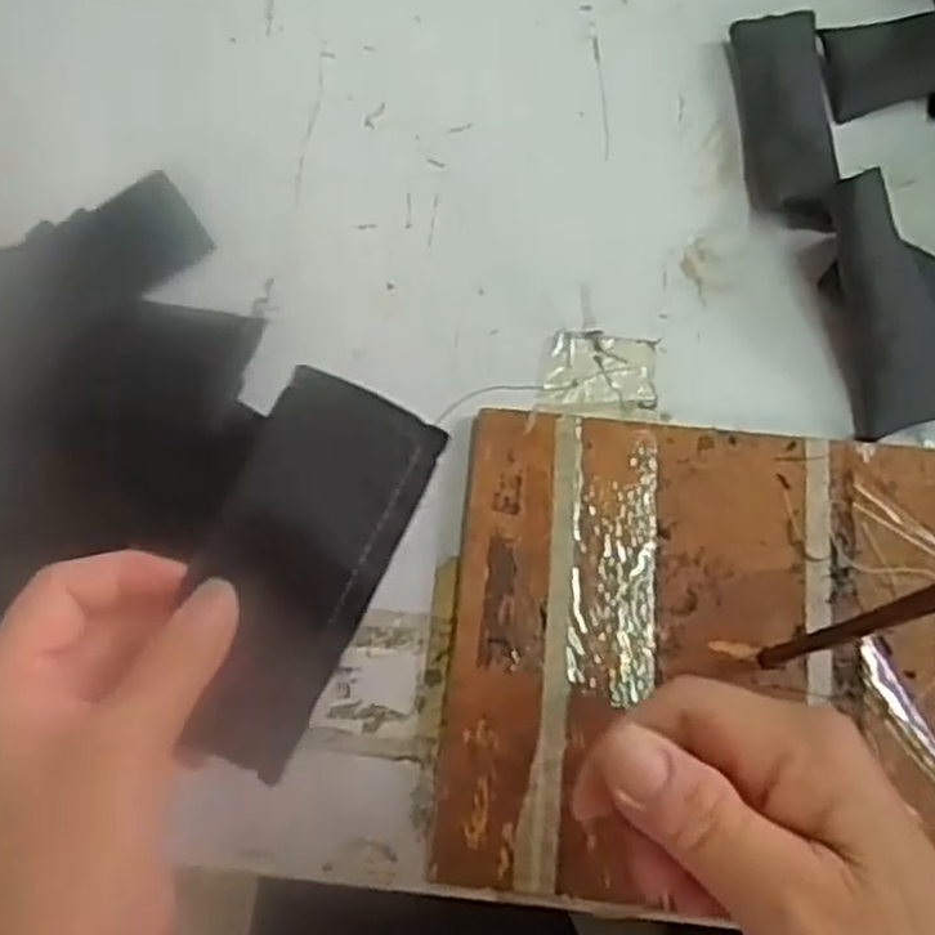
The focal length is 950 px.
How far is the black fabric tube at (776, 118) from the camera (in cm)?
43.4
